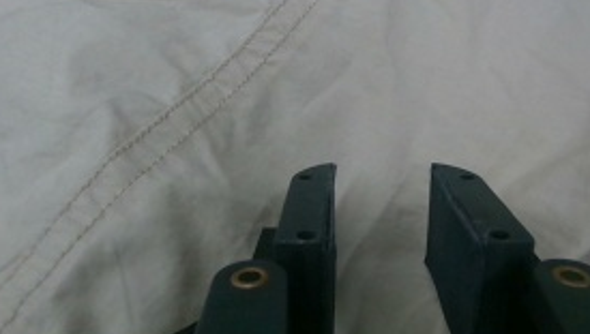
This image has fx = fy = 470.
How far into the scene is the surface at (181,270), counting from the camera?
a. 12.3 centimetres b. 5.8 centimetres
a
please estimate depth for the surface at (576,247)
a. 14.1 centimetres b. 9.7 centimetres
b
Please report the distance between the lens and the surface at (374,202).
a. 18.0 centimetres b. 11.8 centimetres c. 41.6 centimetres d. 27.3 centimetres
b
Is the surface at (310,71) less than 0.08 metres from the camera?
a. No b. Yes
a
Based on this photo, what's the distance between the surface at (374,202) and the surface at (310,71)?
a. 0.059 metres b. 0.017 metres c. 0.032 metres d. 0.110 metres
a
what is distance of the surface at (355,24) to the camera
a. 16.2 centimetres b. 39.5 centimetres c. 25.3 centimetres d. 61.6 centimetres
a
